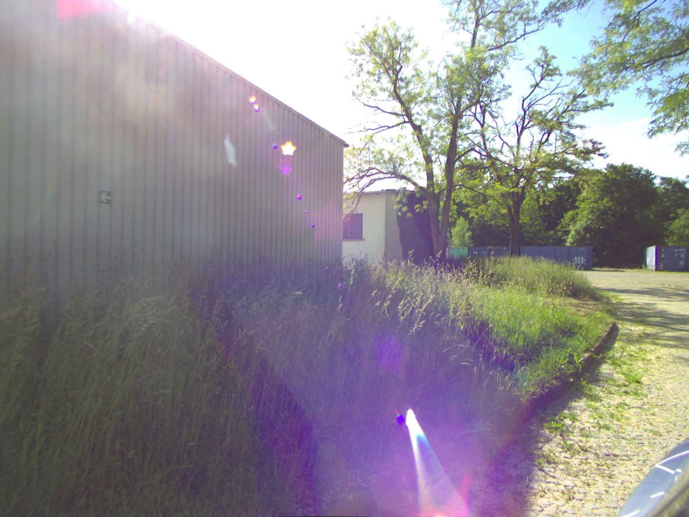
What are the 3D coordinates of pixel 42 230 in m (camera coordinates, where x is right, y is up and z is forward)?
(-3.94, 0.36, 5.40)

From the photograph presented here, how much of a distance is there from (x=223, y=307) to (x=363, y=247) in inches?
745

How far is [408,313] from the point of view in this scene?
6.26m

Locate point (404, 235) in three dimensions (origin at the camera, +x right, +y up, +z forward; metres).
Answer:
(3.31, 1.23, 24.04)

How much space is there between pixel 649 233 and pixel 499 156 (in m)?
50.9

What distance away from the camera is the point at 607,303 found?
14.6 meters

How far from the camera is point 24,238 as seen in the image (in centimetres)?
523

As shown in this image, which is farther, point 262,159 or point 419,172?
point 419,172

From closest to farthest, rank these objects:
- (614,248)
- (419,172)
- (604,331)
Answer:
(604,331), (419,172), (614,248)

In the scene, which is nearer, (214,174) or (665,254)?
(214,174)

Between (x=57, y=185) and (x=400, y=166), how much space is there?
15.3 m

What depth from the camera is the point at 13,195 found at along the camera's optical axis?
16.8ft

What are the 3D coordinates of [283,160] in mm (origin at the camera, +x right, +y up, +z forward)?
(-1396, 2131, 9627)

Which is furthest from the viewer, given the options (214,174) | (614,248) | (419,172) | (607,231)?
(614,248)

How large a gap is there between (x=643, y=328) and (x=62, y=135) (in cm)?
1182

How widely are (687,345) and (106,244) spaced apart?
989cm

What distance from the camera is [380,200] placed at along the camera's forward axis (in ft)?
73.1

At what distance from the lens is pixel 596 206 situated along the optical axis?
59587 mm

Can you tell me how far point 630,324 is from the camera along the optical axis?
1066 cm

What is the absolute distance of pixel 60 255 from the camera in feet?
18.3

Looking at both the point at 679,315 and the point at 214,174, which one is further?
the point at 679,315

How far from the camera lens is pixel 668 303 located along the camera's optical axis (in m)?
15.1

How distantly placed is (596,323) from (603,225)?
5829 cm
